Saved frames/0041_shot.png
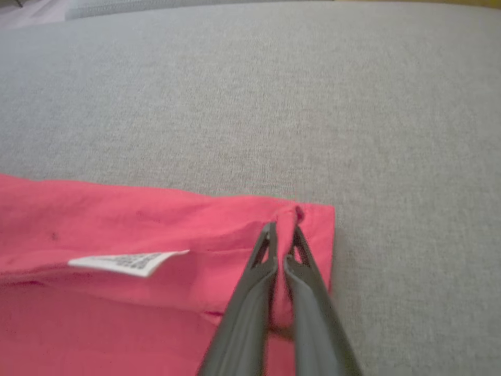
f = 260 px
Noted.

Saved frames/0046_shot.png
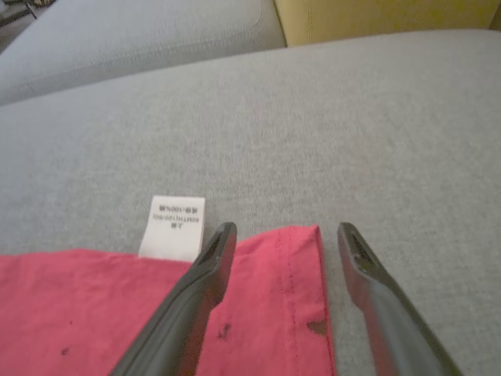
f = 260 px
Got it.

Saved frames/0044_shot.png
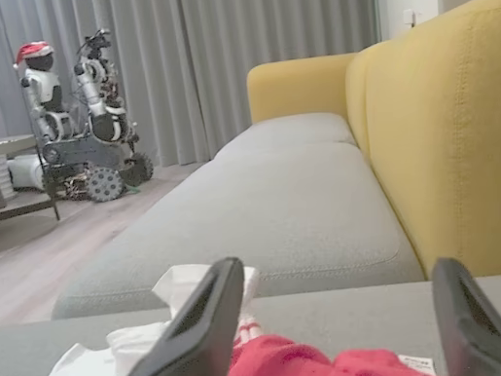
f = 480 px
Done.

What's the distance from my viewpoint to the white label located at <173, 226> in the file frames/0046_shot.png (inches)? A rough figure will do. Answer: 6 in.
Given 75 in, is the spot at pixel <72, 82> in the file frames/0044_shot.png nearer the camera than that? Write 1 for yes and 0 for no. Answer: 0
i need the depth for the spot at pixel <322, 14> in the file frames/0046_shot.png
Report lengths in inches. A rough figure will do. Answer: It's roughly 14 in from the lens.
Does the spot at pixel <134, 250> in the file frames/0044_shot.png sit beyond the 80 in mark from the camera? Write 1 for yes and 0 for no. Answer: 0
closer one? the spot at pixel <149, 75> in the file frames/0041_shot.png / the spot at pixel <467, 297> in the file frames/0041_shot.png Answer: The spot at pixel <467, 297> in the file frames/0041_shot.png, by the look of it.
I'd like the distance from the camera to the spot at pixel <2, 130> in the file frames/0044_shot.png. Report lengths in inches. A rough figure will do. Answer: The camera is 157 in from the spot at pixel <2, 130> in the file frames/0044_shot.png.
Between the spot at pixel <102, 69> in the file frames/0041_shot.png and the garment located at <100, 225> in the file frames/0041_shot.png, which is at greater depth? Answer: The spot at pixel <102, 69> in the file frames/0041_shot.png is more distant.
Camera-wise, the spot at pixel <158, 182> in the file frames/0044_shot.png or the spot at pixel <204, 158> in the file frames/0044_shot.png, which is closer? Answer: The spot at pixel <158, 182> in the file frames/0044_shot.png, I think.
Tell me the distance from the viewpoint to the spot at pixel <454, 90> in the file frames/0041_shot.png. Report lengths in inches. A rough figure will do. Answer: The depth is 8 in.
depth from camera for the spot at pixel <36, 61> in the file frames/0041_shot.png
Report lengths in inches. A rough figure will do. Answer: Around 12 in.
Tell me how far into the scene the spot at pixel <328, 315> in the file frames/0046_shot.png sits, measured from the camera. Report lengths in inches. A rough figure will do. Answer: Close to 4 in.
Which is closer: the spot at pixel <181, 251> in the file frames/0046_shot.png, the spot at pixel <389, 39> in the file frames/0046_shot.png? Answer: The spot at pixel <181, 251> in the file frames/0046_shot.png is the nearer one.
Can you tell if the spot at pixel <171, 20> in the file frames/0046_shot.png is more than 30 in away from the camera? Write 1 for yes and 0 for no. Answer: 0
